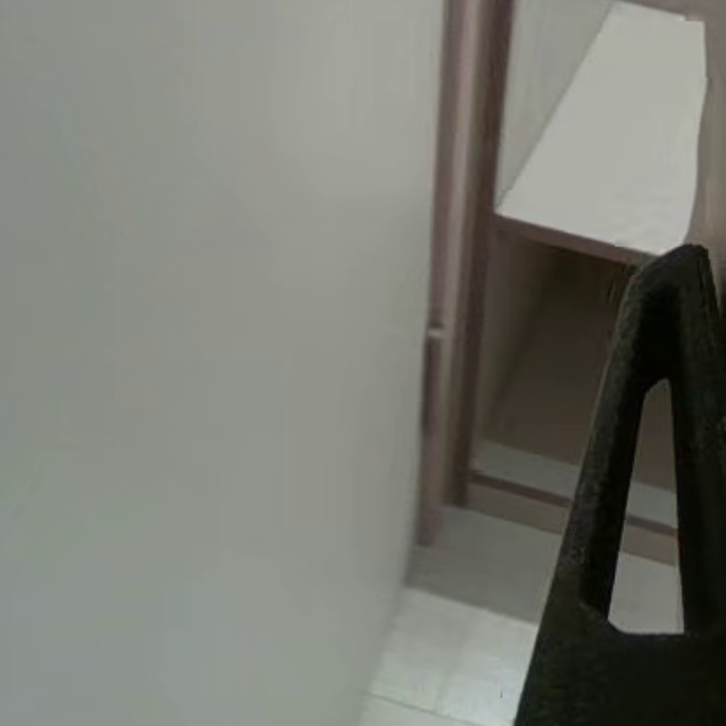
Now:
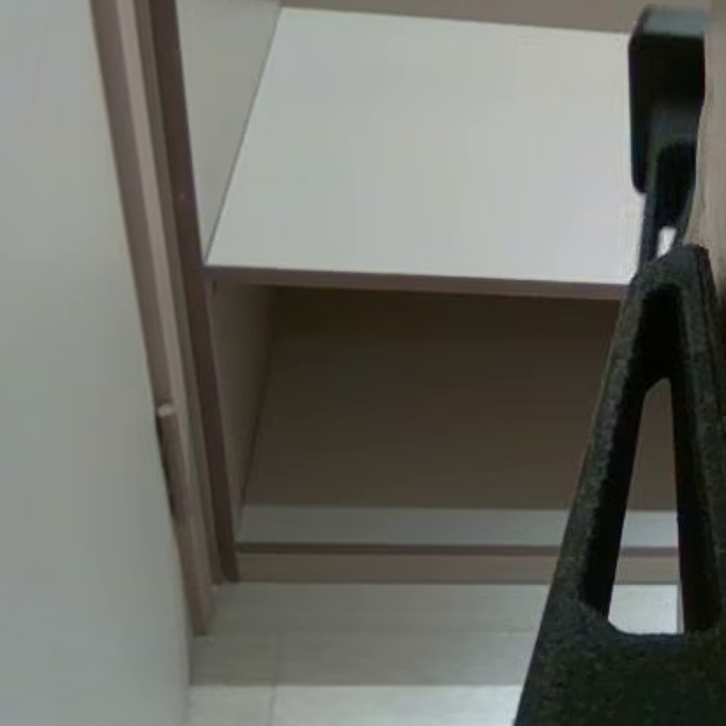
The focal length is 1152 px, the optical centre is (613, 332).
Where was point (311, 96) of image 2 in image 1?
[625, 80]
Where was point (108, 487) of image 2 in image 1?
[370, 384]
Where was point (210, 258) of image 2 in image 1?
[500, 207]
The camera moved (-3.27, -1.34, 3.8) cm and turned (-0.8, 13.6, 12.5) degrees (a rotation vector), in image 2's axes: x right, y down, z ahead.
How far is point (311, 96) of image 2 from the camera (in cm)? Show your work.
Same point in image 1: (625, 80)
Lens distortion: small
Without the rotation = (625, 80) rotated by (0.8, -13.6, -12.5) degrees = (289, 89)
Parallax in x = 289 - 311 = -22 px
Pixels from centre = 289 - 613 = -324 px
Depth = (focal length * move right - pixels from centre * move ahead) / parallax = (1152 * (-3.27) - (-324) * 3.8) / (-22) = (-3767.04 - (-1231.2)) / (-22) = -2535.84 / (-22) = 115.3 cm
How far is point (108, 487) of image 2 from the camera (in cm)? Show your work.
Same point in image 1: (370, 384)
Lens distortion: small
Without the rotation = (370, 384) rotated by (0.8, -13.6, -12.5) degrees = (83, 459)
Parallax in y = 459 - 487 = -28 px
Pixels from centre = 459 - 332 = 127 px
Depth = (focal length * move down - pixels from centre * move ahead) / parallax = (1152 * (-1.34) - 127 * 3.8) / (-28) = (-1543.68 - 482.6) / (-28) = -2026.28 / (-28) = 72.4 cm
